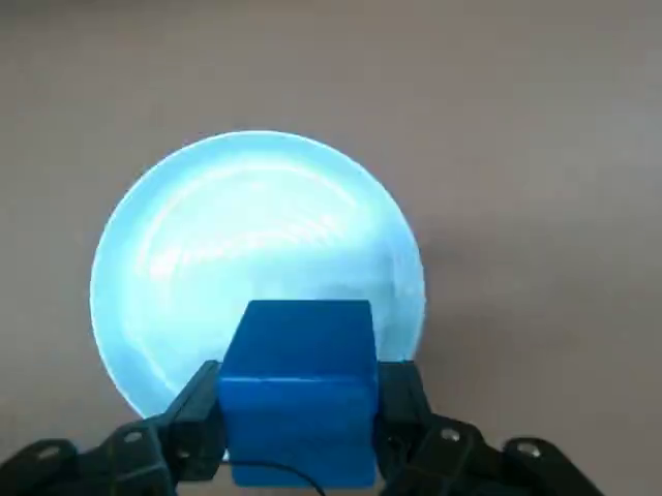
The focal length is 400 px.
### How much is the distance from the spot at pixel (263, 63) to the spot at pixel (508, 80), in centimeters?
I'd say 15.3 cm.

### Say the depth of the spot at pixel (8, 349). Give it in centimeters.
Roughly 23.5 cm.

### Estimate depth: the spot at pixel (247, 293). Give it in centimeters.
23.8 cm or so.

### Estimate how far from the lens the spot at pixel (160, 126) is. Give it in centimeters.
Approximately 23.9 cm.

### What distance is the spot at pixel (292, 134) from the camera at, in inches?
8.9 in, roughly.

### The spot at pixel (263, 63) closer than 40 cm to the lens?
Yes.

